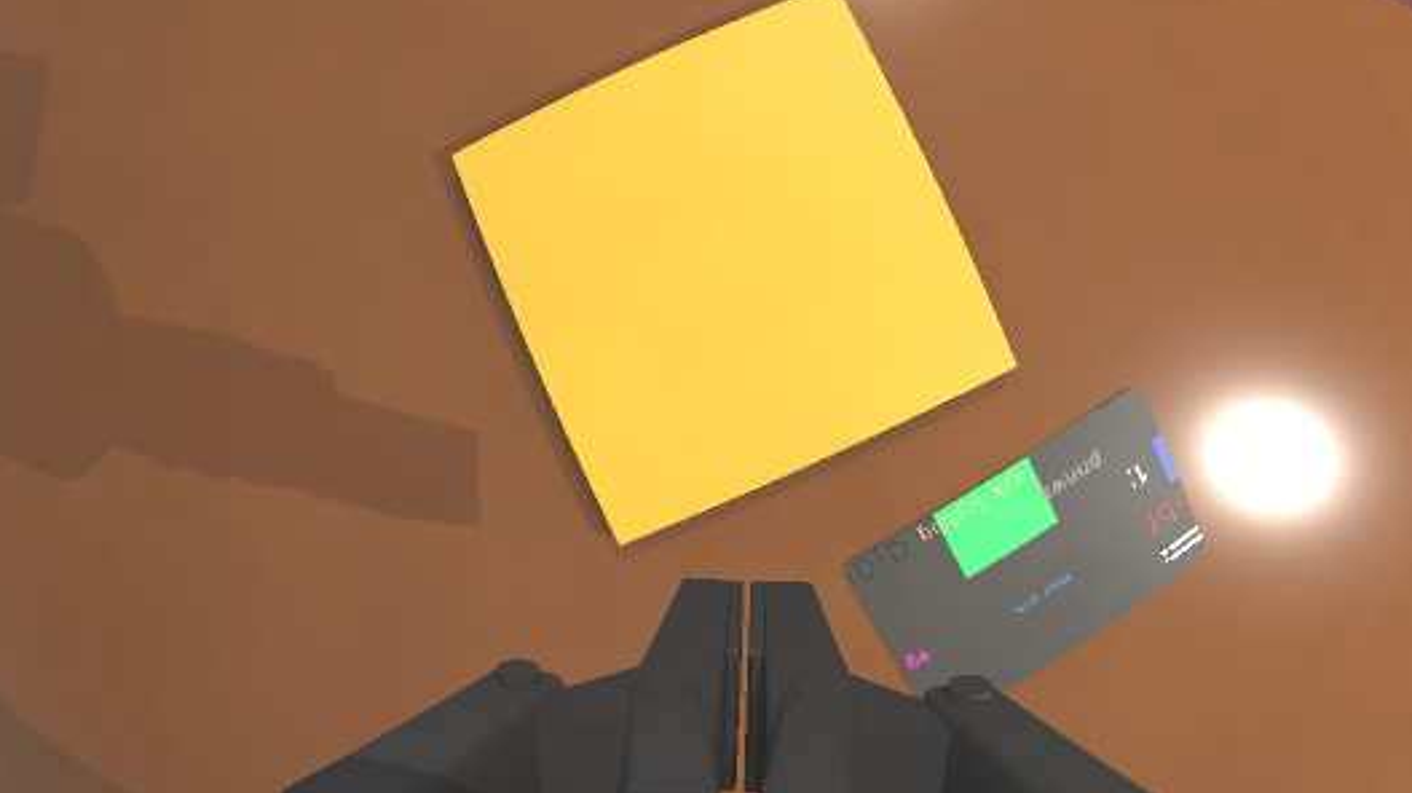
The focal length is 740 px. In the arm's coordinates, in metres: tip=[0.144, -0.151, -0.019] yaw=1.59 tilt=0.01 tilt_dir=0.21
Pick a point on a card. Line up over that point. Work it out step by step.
Card: at (1035, 553)
Going straight down, the gripper lands at: (748, 538)
Offset right in the image ≈ 0.071 m
Offset up in the image ≈ -0.003 m
Image right, in the arm's axes = (cos(yaw), sin(yaw)) = (cos(1.59), sin(1.59)) = (-0.019, 1.000)
Image up, in the arm's axes = (-sin(yaw), cos(yaw)) = (-1.000, -0.019)
Move = offset right * image right + offset up * image up = 0.071 * (-0.019, 1.000) + (-0.003) * (-1.000, -0.019) = (0.002, 0.071) m
Goal = tip + move = (0.144, -0.151) + (0.002, 0.071) = (0.146, -0.080) m
Distance to move = sqrt(0.002^2 + 0.071^2) = 0.071 m
Lined up to begin with (within 0.02 m)? 0.071 >= 0.02, so no
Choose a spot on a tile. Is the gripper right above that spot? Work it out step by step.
Tile: at (730, 263)
Going straight down, the gripper lands at: (748, 538)
Offset right in the image ≈ -0.006 m
Offset up in the image ≈ 0.063 m
Image right, in the arm's axes = (cos(yaw), sin(yaw)) = (cos(1.59), sin(1.59)) = (-0.019, 1.000)
Image up, in the arm's axes = (-sin(yaw), cos(yaw)) = (-1.000, -0.019)
Move = offset right * image right + offset up * image up = -0.006 * (-0.019, 1.000) + 0.063 * (-1.000, -0.019) = (-0.063, -0.007) m
Goal = tip + move = (0.144, -0.151) + (-0.063, -0.007) = (0.081, -0.158) m
Distance to move = sqrt((-0.063)^2 + (-0.007)^2) = 0.063 m
Lined up (within 0.02 m)? 0.063 >= 0.02, so no
